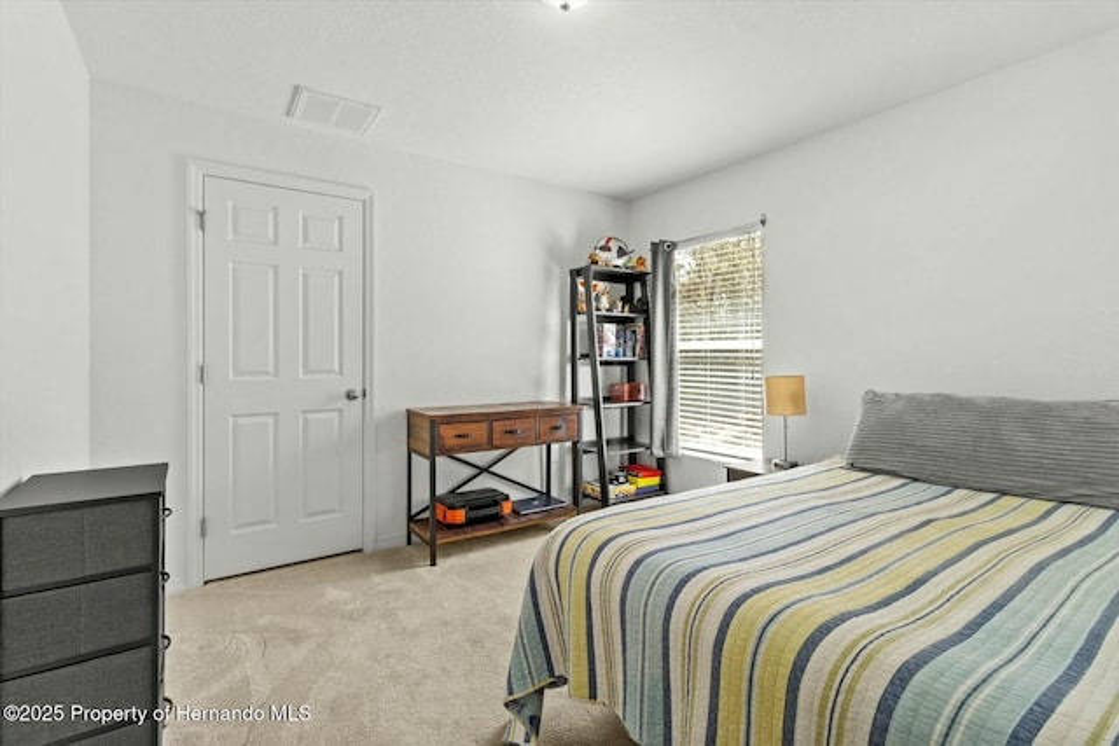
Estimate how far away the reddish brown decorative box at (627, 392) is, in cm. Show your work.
Edge pixels: (608, 393), (646, 391)
Real span ~ 28.9 cm
Span in pixels = sqrt((646 - 608)**2 + (393 - 391)**2) = 38 px
Focal length ~ 530 px
Depth = focal length * real span / span in pixels = 530 * 28.9 / 38 = 403.1 cm
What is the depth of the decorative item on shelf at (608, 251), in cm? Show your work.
Edge pixels: (589, 252), (633, 252)
Real span ~ 33.1 cm
Span in pixels = 633 - 589 = 44 px
Depth = focal length * real span / span in pixels = 530 * 33.1 / 44 = 398.7 cm
